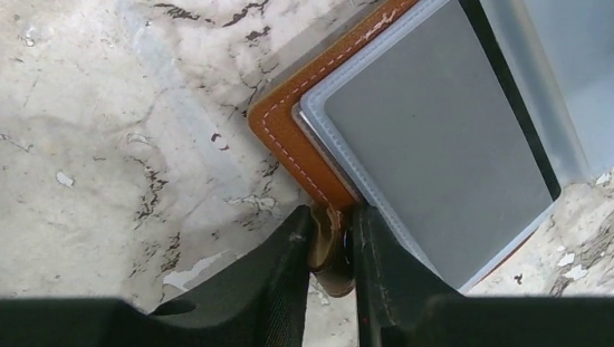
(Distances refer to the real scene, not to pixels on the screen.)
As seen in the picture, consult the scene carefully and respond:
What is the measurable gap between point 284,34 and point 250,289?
7.6 cm

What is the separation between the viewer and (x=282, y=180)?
15.0cm

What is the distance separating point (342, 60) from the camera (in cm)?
13.1

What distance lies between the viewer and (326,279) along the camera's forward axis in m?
0.148

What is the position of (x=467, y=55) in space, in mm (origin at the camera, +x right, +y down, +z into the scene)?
(47, -35, 136)

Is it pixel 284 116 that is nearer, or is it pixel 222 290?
pixel 222 290

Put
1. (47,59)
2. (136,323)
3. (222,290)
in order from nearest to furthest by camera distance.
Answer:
(136,323) < (222,290) < (47,59)

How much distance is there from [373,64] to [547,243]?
11.8 centimetres

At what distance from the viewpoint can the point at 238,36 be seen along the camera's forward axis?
0.131m

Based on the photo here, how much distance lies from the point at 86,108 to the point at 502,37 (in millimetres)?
117

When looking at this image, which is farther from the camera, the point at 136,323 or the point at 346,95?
the point at 346,95

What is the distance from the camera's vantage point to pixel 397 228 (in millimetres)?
148

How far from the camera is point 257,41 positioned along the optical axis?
133 mm

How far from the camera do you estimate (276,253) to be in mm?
104

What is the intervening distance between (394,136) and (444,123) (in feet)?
0.054

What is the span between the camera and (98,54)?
124 millimetres

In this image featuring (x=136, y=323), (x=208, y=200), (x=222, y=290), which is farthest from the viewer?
(x=208, y=200)

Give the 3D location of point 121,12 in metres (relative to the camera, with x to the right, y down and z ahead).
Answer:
(-0.045, -0.040, 0.122)

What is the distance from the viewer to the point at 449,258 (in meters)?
0.156

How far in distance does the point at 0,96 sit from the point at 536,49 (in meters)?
0.145

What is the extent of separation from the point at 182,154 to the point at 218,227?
25 millimetres

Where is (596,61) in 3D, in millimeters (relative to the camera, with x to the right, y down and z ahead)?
(93, -36, 145)
